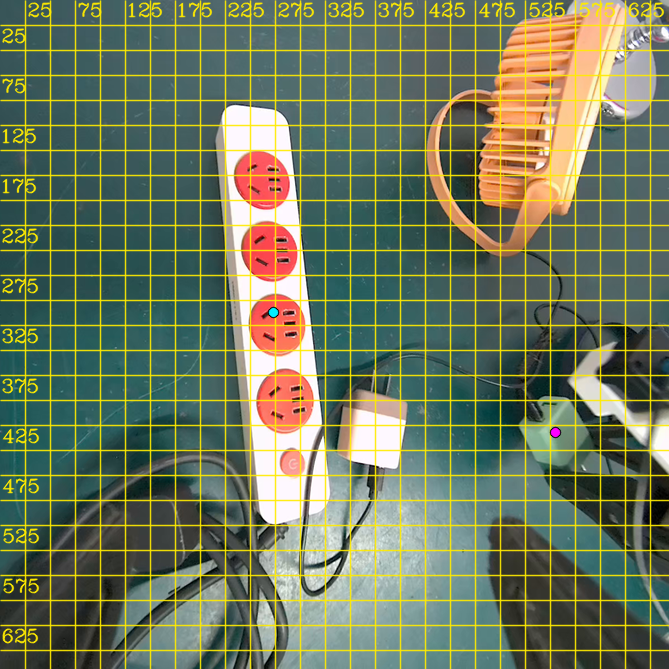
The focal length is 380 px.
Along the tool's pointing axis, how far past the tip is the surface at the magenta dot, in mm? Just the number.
154
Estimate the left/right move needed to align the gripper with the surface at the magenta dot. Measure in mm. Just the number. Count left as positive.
-182
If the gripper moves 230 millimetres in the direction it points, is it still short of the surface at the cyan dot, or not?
No
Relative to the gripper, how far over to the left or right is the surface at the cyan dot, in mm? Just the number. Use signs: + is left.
+23
